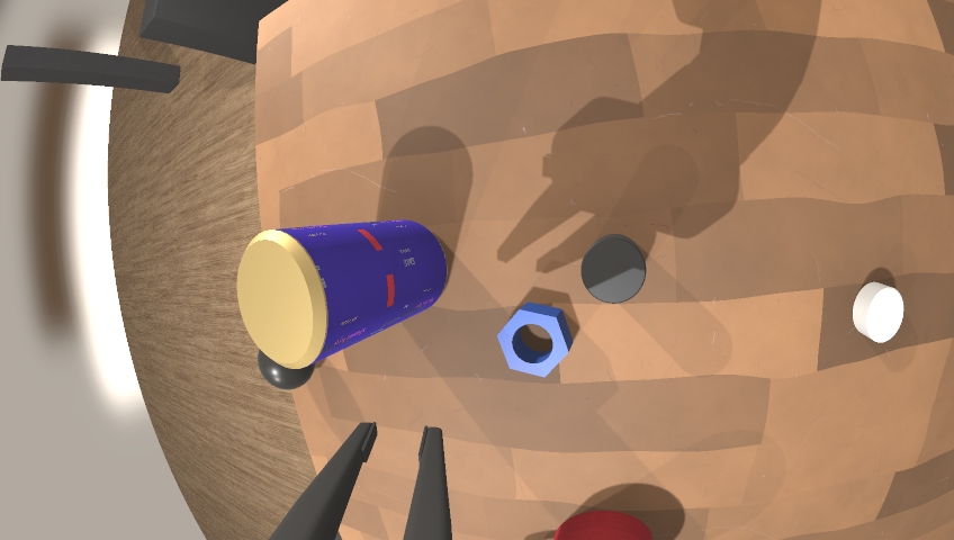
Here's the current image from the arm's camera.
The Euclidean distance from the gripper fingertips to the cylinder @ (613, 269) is 125 mm.
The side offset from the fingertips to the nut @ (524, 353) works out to 60 mm to the right.
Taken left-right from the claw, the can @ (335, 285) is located 28 mm to the left.
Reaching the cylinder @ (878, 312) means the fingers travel 269 mm to the right, 43 mm up and 0 mm forward.
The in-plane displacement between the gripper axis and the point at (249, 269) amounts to 77 mm to the left and 63 mm up.
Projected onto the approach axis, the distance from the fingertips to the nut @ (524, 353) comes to 87 mm.
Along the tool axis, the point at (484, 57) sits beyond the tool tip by 121 mm.
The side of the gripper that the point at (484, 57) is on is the right.
